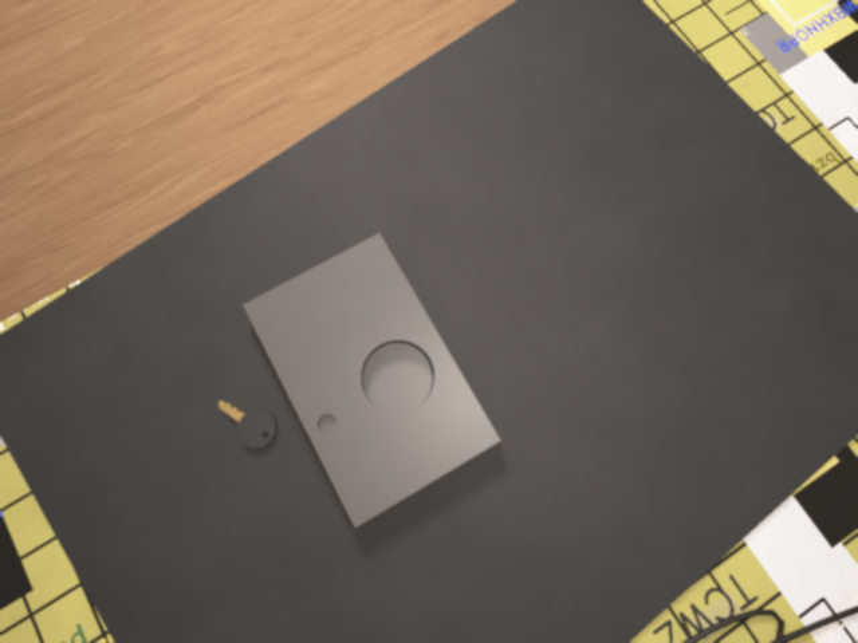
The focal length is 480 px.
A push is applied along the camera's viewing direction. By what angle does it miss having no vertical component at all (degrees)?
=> 78 deg.
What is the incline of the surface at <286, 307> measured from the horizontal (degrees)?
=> 0 deg.
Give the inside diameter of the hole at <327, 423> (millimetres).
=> 13 millimeters.
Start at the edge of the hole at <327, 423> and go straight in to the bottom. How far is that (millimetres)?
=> 3 millimeters.
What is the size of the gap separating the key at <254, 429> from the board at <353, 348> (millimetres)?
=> 18 millimeters.
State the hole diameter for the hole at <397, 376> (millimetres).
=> 50 millimeters.
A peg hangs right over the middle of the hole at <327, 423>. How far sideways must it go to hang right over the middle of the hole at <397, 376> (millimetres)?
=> 56 millimeters.
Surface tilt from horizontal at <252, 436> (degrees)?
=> 0 deg.
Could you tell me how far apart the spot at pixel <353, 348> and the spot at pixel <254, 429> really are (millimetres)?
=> 88 millimeters.
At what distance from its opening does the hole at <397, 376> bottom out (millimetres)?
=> 9 millimeters.
